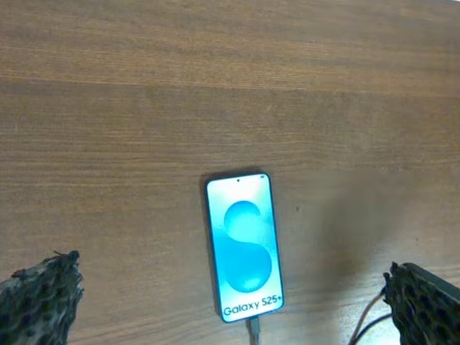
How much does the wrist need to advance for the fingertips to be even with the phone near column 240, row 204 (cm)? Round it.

24 cm or so.

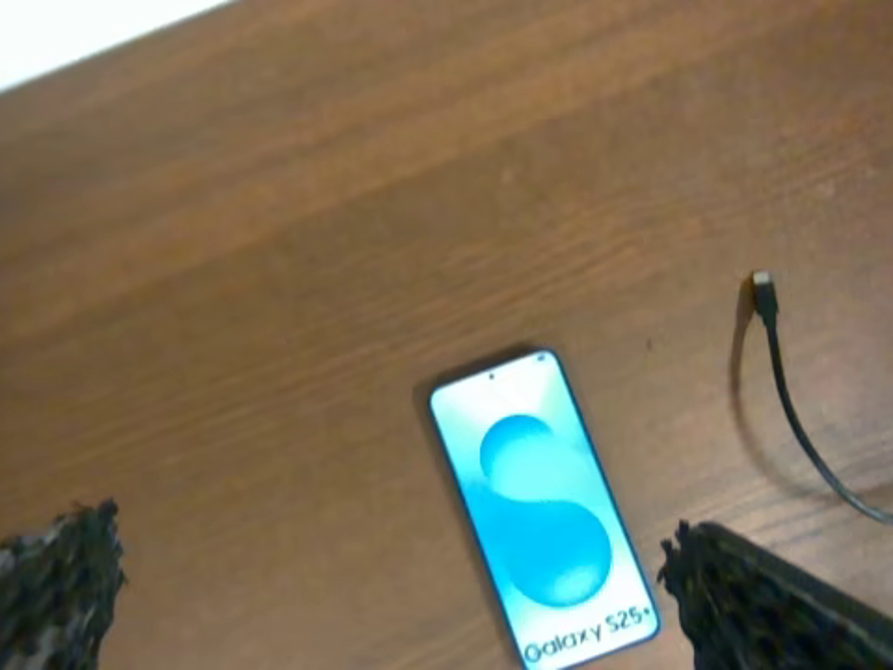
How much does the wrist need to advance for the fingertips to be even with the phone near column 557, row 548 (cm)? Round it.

16 cm or so.

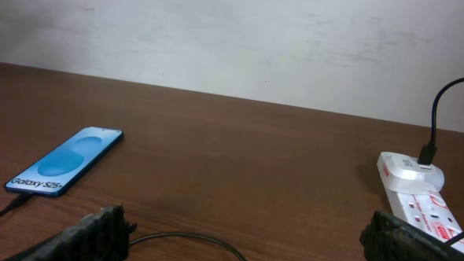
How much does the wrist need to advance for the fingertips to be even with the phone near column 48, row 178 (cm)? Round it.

20 cm or so.

